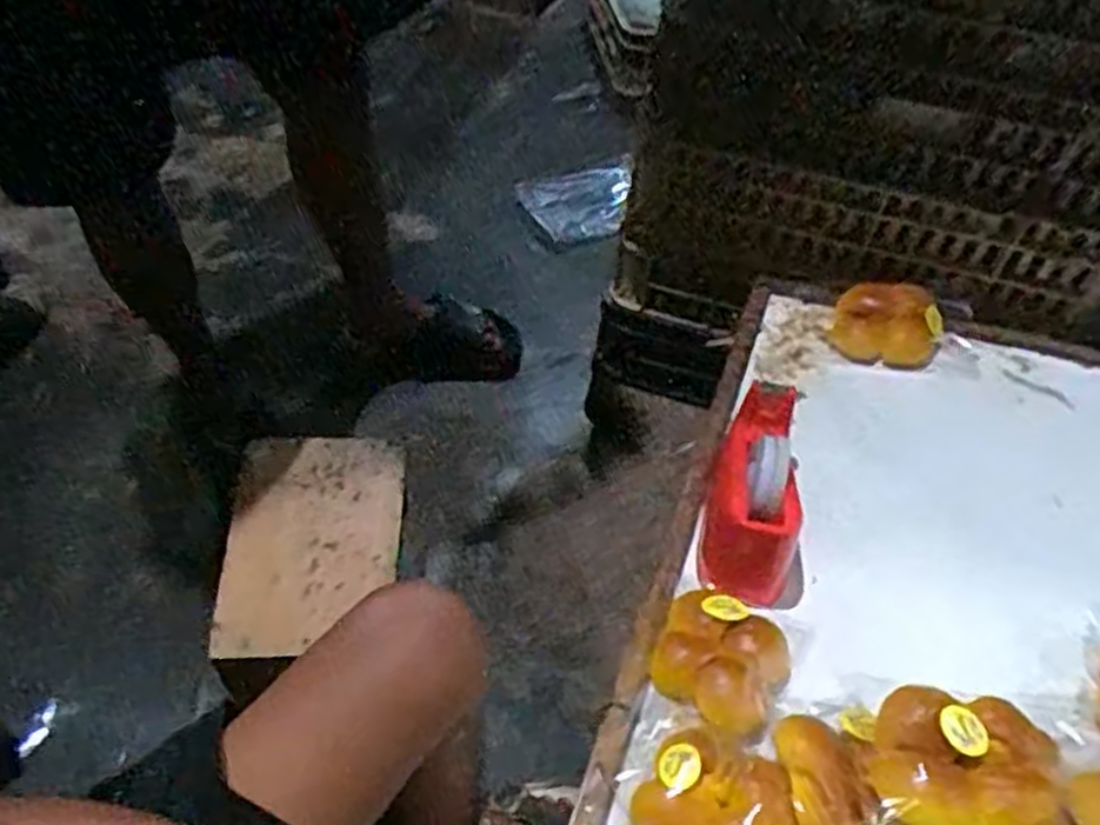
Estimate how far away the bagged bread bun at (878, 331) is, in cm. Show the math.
Edge pixels: (827, 333), (943, 333)
Actual size ≈ 13.5 cm
Size in pixels = 943 - 827 = 116 px
Focal length ≈ 900 px
Distance = focal length · actual size / size in pixels = 900 · 13.5 / 116 = 104.7 cm
